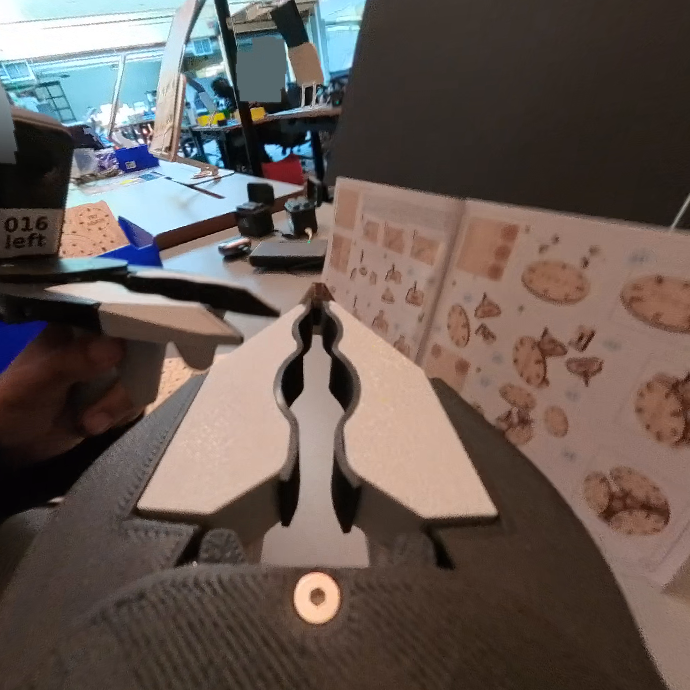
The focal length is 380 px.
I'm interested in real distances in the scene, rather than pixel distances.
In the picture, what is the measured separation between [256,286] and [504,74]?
0.40 m

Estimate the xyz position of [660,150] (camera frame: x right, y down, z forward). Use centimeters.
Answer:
(15.8, -9.8, 20.0)

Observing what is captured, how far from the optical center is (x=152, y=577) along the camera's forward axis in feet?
0.17

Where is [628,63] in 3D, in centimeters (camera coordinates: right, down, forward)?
(14.9, -15.0, 20.9)

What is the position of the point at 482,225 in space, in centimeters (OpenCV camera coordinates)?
(9.1, -8.0, 25.9)

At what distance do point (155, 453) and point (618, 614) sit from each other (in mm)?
78

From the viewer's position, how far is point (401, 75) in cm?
33.6

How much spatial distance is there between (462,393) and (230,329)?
18.6 cm

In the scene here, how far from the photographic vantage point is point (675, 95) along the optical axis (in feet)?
0.64

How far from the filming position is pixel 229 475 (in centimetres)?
6.9

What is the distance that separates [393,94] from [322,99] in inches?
114.40

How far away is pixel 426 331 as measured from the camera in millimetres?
307

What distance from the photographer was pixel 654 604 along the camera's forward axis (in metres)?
0.20

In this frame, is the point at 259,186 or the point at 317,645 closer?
the point at 317,645

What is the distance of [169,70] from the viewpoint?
44.37 inches

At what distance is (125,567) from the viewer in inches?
2.17

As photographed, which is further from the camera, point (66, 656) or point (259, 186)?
point (259, 186)

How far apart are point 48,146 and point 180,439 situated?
8.64 inches

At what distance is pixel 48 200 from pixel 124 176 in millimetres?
1779

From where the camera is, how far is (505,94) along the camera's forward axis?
0.26 meters
